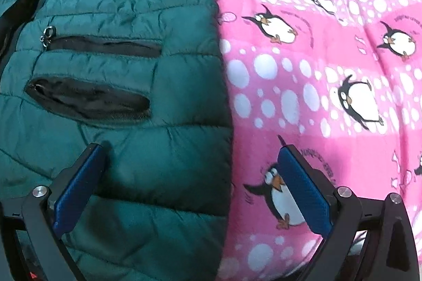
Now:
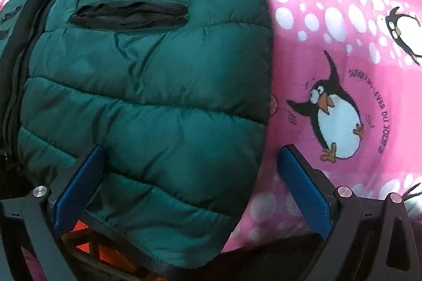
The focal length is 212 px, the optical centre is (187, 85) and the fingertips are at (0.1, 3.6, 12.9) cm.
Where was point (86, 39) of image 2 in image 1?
[47, 120]
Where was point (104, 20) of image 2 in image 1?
[64, 102]
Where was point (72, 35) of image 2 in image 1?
[30, 110]
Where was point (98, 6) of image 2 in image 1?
[56, 83]
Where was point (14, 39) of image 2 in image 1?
out of view
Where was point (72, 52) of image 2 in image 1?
[32, 131]
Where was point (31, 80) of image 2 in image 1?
out of view
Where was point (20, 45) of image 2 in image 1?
out of view
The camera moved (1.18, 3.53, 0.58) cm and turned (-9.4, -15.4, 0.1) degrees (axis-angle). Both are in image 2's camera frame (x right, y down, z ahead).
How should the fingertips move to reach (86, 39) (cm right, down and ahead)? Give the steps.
In image 1: (47, 120)
Lens distortion: too large to triangulate
Estimated depth ≈ 13.7 cm
Right of the camera ≈ -7.2 cm
Down from the camera ≈ -3.3 cm
Offset = (right, down, depth) - fingertips = (-7.2, -3.3, 13.7) - (0.1, 3.6, 12.9) = (-7.3, -6.9, 0.8) cm
Between the fingers? no
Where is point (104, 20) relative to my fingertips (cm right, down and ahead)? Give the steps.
In image 1: (64, 102)
Lens distortion: too large to triangulate
Estimated depth ≈ 13.9 cm
Right of the camera ≈ -5.9 cm
Down from the camera ≈ -4.7 cm
Offset = (right, down, depth) - fingertips = (-5.9, -4.7, 13.9) - (0.1, 3.6, 12.9) = (-6.0, -8.3, 1.0) cm
Between the fingers? no
